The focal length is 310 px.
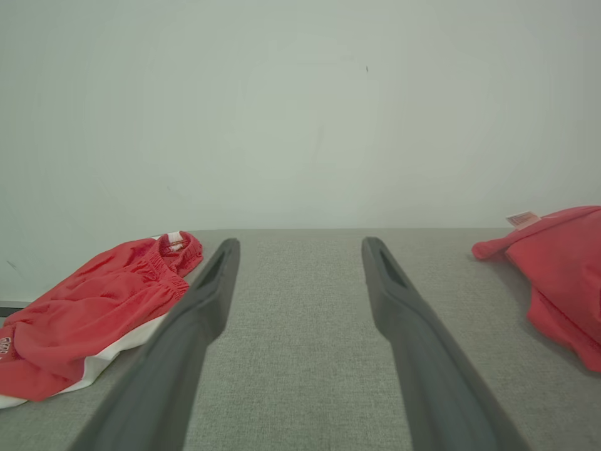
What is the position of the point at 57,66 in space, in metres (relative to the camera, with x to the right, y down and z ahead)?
(-0.474, -0.311, 0.575)

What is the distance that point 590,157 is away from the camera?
1.993ft

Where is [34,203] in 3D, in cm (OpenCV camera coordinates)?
(-61.8, -5.3, 67.8)

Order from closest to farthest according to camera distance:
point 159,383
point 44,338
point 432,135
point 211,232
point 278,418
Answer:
point 159,383 < point 278,418 < point 44,338 < point 211,232 < point 432,135

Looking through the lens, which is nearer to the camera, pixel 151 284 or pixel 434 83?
pixel 151 284

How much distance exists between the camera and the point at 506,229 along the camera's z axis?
0.49m

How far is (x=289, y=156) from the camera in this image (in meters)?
0.63

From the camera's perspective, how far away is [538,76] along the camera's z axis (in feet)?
1.83

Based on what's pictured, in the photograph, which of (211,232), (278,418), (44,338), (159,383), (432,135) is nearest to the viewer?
(159,383)

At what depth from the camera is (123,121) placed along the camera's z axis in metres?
0.61

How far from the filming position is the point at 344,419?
0.690 ft

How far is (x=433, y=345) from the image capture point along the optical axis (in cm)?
6.9

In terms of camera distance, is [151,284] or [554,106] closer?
[151,284]

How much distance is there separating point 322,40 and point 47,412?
63.0 cm

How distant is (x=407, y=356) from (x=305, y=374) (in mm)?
193

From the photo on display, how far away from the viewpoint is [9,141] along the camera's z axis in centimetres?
62.8

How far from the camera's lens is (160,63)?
1.873 ft

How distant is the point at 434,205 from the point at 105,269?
61.9 centimetres

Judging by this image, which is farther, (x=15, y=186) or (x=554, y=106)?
(x=15, y=186)

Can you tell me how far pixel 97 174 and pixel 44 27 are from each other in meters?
0.28

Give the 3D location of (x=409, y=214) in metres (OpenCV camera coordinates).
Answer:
(0.239, -0.024, 0.665)

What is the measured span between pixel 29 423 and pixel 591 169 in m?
0.95

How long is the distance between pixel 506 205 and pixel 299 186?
44.7 centimetres
